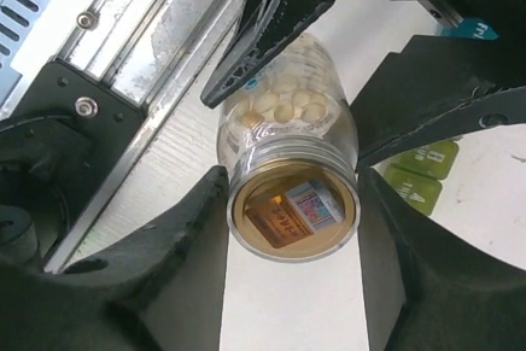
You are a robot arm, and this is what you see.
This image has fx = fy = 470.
Straight-line range from the fingertips to the bottle: 17mm.
